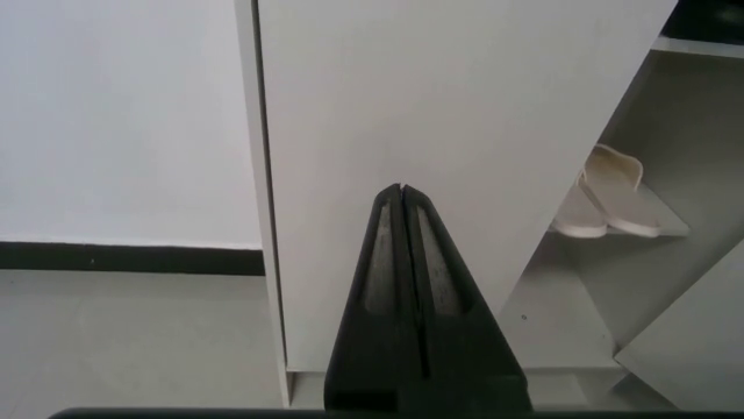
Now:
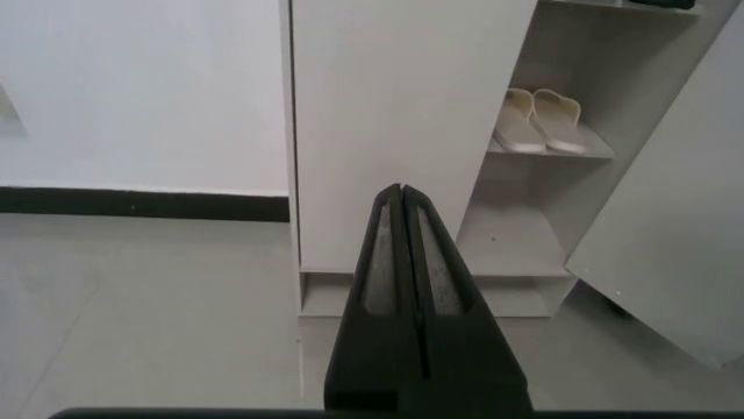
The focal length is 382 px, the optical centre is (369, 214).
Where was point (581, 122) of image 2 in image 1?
[642, 184]
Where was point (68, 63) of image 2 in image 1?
out of view
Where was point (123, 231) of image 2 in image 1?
[79, 290]
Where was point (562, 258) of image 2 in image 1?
[610, 348]
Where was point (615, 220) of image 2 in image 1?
[693, 321]
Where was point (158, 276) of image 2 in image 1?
[116, 353]
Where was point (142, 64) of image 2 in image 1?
[90, 102]
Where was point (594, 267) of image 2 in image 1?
[657, 369]
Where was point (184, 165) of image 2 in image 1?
[150, 217]
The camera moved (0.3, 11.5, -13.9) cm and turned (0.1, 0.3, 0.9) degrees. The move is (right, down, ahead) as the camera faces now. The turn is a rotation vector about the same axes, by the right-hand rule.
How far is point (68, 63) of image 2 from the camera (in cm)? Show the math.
Match in image 1: out of view, so can't triangulate
Estimated depth ≈ 66.2 cm
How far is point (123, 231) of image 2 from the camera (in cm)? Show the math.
Match in image 1: (79, 290)
Lens distortion: small
With the camera's turn undone = (79, 290) rotated by (-0.1, -0.3, -0.9) degrees = (77, 296)
Parallax in y = 296 − 231 = 65 px
Pixels from centre = 296 − 214 = 82 px
Depth = (focal length × move down − pixels from centre × move ahead) ÷ parallax = (382 × 11.5 − 82 × (-13.9)) ÷ 65 = (4393 − (-1139.8)) ÷ 65 = 5532.8 ÷ 65 = 85.1 cm
